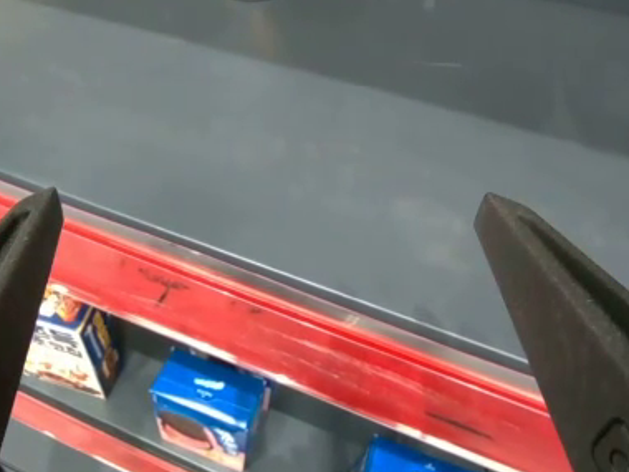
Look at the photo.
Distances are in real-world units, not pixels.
Query: Checking: how far is pixel (247, 353) from pixel (308, 161)?
Result: 10.1 cm
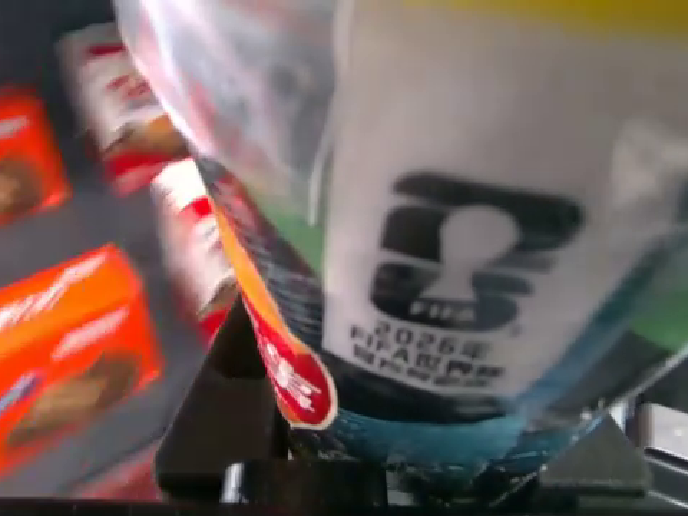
Query: Checking: how far is pixel (174, 308) from pixel (86, 363)?
Result: 11.6 cm
